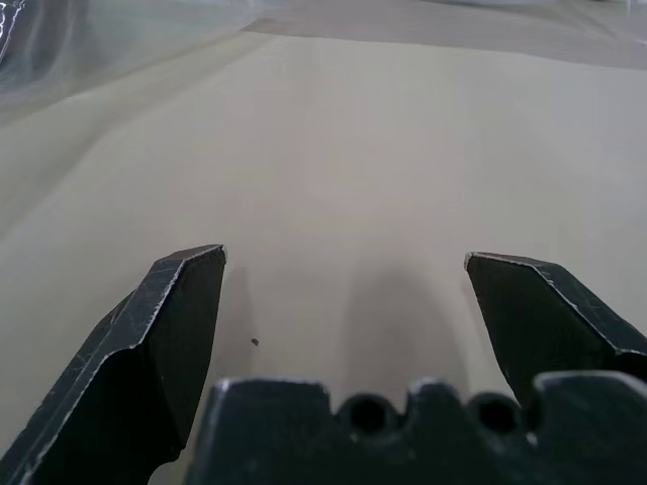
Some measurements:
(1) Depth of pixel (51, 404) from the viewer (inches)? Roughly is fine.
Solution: 2 in.
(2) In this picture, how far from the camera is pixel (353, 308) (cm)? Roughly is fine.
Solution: 11 cm.
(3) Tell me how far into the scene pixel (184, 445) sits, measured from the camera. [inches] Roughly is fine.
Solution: 3 in.
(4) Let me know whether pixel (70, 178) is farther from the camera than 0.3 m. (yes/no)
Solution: No.
